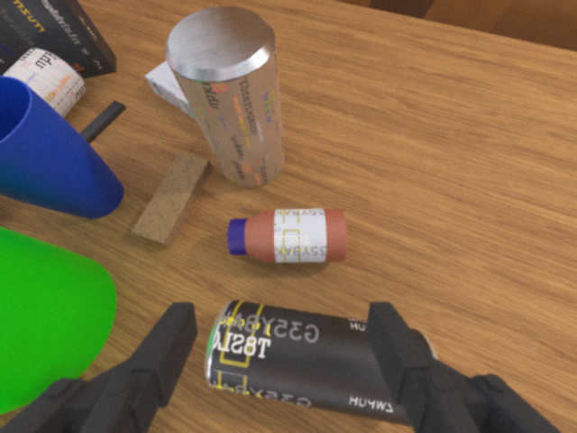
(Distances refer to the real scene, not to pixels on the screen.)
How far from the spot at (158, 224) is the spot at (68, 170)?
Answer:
~7 centimetres
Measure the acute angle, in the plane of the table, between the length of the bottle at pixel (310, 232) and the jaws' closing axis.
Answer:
~0 degrees
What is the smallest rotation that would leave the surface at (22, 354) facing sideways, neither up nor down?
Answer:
~2 degrees
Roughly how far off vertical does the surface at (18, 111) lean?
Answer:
~3 degrees
